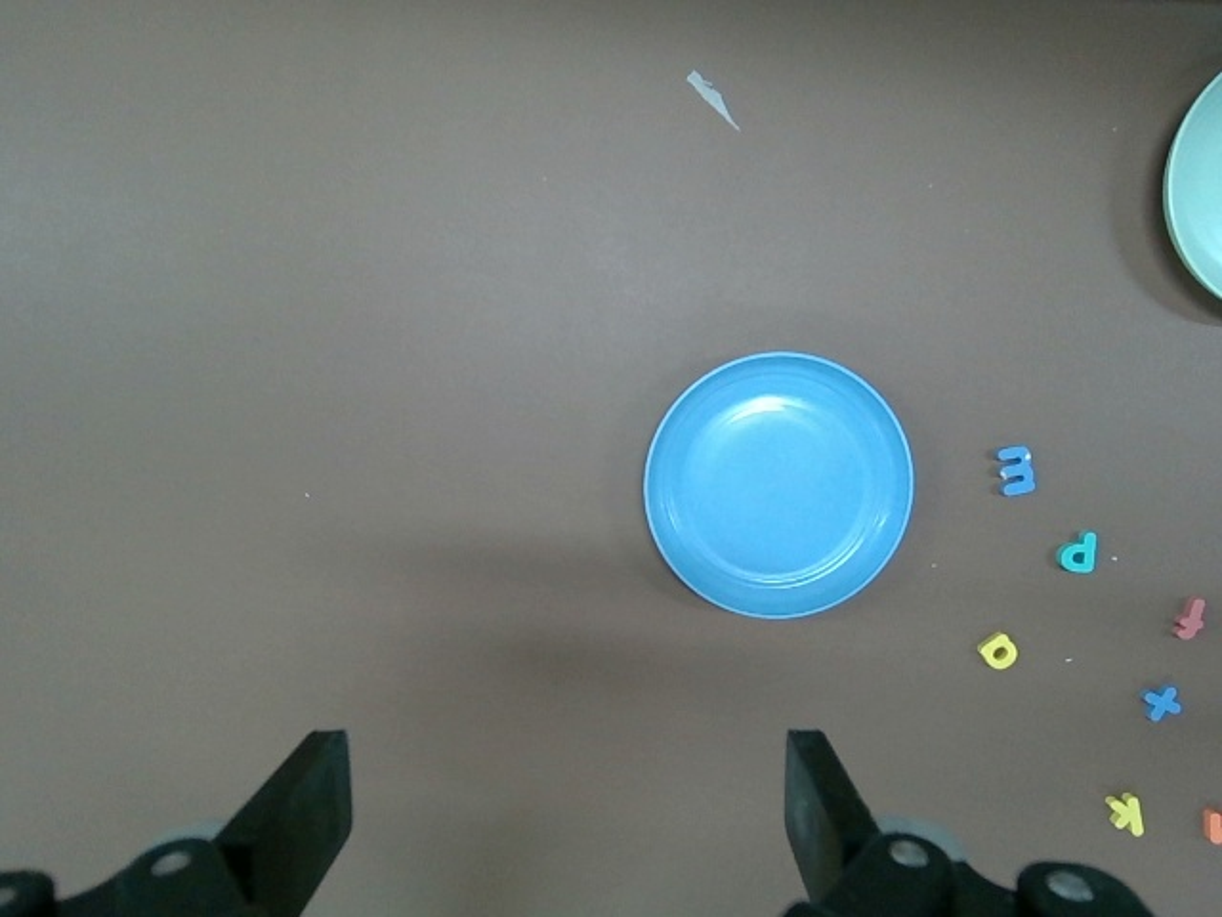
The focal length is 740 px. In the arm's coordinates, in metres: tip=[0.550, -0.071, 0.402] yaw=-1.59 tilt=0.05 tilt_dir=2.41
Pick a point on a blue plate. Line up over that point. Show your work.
Blue plate: at (778, 469)
Where the gripper would land: (621, 480)
Error right in the picture: about 0.119 m
Error up in the picture: about 0.007 m
Picture right, in the arm's axes = (cos(yaw), sin(yaw)) = (cos(-1.59), sin(-1.59)) = (-0.019, -1.000)
Picture up, in the arm's axes = (-sin(yaw), cos(yaw)) = (1.000, -0.019)
Move = error right * picture right + error up * picture up = 0.119 * (-0.019, -1.000) + 0.007 * (1.000, -0.019) = (0.005, -0.119) m
New position = tip + move = (0.550, -0.071) + (0.005, -0.119) = (0.555, -0.190) m
Distance to move = sqrt(0.005^2 + (-0.119)^2) = 0.119 m
Lined up before moving (within 0.02 m)? 0.119 >= 0.02, so no
